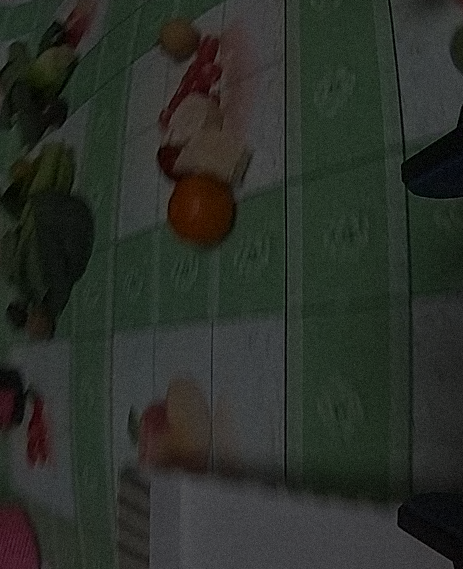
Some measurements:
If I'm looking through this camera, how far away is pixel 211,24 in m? 0.295 metres.
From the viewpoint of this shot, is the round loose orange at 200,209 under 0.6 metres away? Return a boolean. True
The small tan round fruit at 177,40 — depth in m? 0.290 metres.
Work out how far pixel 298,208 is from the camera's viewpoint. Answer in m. 0.226 metres.
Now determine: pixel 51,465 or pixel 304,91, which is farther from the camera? Pixel 51,465.
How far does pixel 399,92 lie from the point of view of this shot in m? 0.193 metres.
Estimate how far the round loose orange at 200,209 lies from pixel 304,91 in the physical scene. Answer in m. 0.074 metres.
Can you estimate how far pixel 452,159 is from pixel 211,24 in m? 0.248 metres.
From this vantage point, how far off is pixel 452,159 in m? 0.095 metres.
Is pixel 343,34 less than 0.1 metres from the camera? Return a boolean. False
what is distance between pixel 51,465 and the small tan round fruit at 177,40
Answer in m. 0.322 metres.
